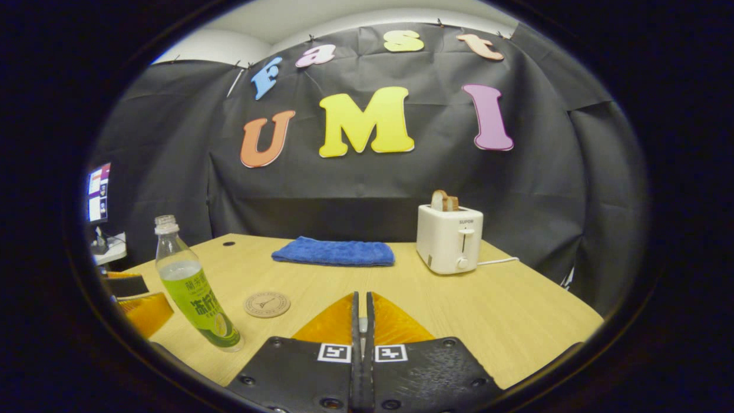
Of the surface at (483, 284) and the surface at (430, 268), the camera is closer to the surface at (483, 284).
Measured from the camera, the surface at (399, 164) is 25 inches away.
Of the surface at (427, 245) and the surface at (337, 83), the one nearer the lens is the surface at (427, 245).
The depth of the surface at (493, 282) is 12 inches.
